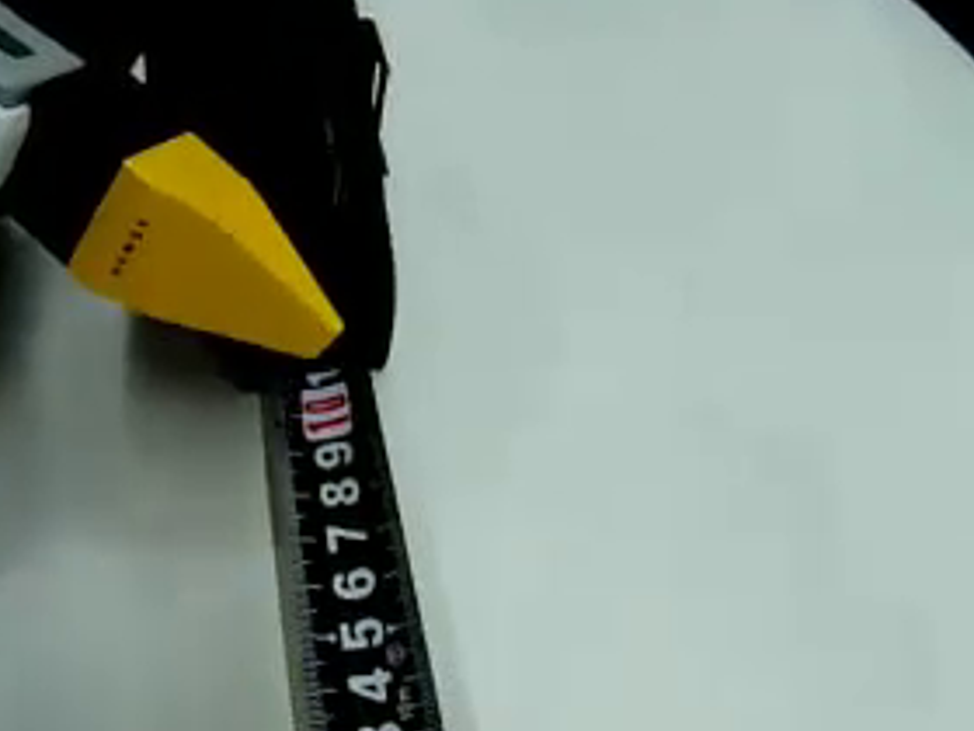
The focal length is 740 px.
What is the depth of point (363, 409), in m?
0.153
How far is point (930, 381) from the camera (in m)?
0.171
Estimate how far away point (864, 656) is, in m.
0.138
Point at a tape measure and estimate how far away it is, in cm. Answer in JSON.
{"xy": [366, 697], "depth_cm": 11.8}
